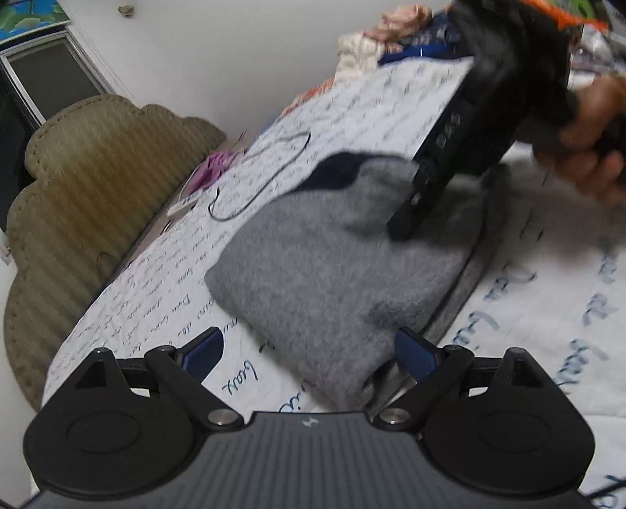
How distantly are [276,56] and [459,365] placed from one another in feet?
7.194

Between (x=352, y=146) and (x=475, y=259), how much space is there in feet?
1.085

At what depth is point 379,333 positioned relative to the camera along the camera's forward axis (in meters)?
0.158

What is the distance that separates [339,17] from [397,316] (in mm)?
2110

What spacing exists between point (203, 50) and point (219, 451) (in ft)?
7.822

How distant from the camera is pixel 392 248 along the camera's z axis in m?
0.197

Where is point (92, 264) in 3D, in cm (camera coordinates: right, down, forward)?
(-89.1, 2.0, 95.6)

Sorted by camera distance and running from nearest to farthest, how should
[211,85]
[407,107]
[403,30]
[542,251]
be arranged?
1. [542,251]
2. [407,107]
3. [403,30]
4. [211,85]

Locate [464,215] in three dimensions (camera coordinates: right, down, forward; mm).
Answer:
(108, -31, 183)

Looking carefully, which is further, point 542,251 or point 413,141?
point 413,141

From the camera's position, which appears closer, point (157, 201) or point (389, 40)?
point (389, 40)

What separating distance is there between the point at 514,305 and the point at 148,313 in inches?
18.88

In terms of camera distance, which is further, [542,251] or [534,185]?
[534,185]

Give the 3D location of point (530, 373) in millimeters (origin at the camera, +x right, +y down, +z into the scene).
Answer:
(71, 37, 68)

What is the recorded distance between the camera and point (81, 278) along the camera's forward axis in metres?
0.889

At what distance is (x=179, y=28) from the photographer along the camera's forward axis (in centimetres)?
150.6

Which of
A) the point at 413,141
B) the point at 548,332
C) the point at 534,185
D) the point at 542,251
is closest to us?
the point at 548,332

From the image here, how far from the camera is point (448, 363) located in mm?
83

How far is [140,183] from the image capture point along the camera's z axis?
4.251 feet

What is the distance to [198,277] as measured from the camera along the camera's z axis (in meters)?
0.408

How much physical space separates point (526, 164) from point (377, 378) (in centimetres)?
22.5

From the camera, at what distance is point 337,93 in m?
0.632

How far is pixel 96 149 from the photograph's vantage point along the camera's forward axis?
107.1 cm
